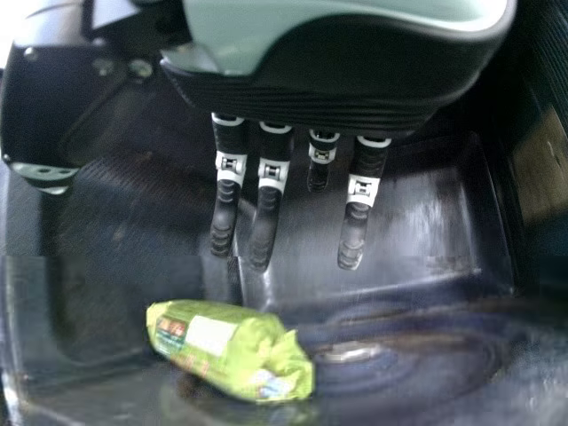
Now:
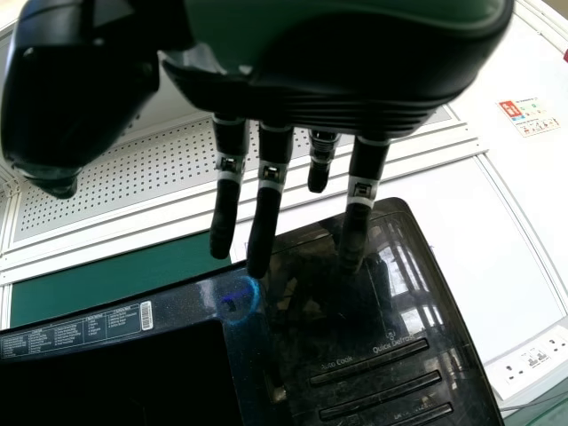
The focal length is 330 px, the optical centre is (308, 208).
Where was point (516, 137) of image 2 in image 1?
out of view
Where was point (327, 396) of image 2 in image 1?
out of view
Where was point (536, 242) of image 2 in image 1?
out of view
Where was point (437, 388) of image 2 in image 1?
out of view
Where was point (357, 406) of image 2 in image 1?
out of view
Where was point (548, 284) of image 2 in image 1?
out of view
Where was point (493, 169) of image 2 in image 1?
out of view
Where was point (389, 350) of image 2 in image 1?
out of view
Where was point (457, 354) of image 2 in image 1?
out of view
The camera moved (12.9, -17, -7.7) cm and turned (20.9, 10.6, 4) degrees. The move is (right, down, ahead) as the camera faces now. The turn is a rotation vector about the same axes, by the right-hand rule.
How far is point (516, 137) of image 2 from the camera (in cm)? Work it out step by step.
Same point in image 1: out of view, so can't triangulate
Depth ≈ 63.5 cm
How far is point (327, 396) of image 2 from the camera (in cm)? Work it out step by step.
Same point in image 1: out of view, so can't triangulate
Depth ≈ 15.0 cm
